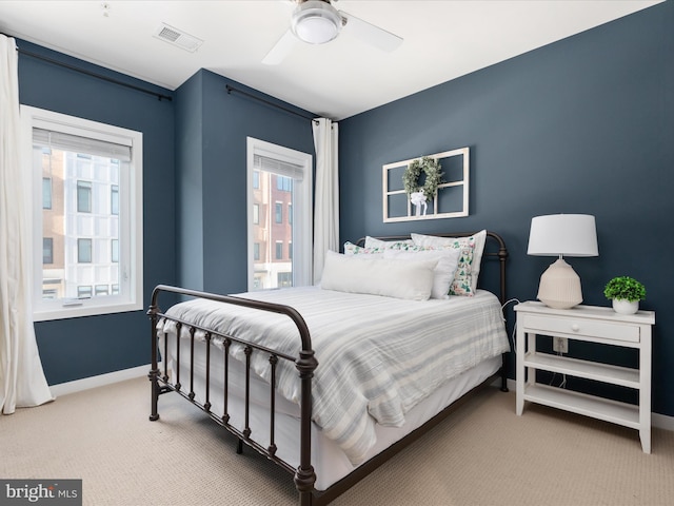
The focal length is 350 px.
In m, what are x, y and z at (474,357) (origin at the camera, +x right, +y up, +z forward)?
(0.85, -0.65, 2.16)

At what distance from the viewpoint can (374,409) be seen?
1.38 metres

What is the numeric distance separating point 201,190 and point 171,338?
1.31 metres

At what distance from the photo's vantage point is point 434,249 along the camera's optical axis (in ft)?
9.31

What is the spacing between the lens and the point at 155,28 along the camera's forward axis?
7.90 ft

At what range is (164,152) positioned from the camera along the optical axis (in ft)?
10.7

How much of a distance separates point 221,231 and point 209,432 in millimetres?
1639

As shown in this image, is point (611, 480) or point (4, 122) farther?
point (4, 122)

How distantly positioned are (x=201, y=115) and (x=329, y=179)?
148cm

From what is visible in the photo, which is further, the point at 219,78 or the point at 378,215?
the point at 378,215

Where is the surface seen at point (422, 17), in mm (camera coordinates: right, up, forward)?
(565, 1550, 2293)

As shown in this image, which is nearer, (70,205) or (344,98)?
(70,205)

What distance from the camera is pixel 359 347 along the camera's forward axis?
1.43 metres

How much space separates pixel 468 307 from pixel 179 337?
5.93ft

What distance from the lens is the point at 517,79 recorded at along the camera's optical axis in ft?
9.02

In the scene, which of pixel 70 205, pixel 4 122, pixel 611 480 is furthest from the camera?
pixel 70 205

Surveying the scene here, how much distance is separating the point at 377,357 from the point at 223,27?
7.88 ft

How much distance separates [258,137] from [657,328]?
3.43 metres

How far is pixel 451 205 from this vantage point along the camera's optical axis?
315cm

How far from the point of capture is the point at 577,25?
2.39m

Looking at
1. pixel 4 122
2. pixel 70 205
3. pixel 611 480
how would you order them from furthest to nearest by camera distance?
1. pixel 70 205
2. pixel 4 122
3. pixel 611 480

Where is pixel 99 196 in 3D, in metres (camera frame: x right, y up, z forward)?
(-2.02, 0.48, 2.97)

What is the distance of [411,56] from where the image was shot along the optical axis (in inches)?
109
